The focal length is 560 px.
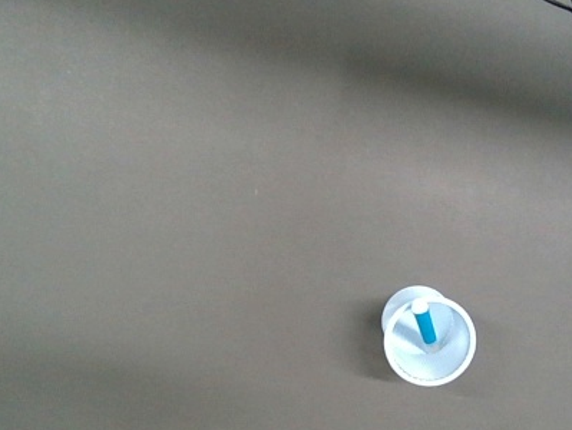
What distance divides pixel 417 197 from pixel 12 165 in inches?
17.76

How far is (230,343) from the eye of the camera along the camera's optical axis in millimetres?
633

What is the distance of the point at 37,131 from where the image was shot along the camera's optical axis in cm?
64.8

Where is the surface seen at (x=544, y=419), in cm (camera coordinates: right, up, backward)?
(30.4, -24.1, -60.8)

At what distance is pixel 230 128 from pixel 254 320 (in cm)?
21.6

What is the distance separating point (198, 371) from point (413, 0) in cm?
48.0

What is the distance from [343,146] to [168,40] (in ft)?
0.73

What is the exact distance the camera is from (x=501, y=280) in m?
0.61

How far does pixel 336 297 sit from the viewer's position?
625 millimetres

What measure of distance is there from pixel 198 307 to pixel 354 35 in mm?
349

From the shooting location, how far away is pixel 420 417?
0.62 metres

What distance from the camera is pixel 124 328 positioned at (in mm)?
641

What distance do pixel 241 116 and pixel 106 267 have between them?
8.92 inches

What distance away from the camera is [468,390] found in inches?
24.18

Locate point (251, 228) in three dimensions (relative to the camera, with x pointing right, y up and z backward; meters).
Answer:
(-0.037, -0.016, -0.632)

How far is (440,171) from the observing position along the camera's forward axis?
0.62 metres

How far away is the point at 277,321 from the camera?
63.0cm

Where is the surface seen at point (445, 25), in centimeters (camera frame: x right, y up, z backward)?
(17.6, 20.9, -61.7)
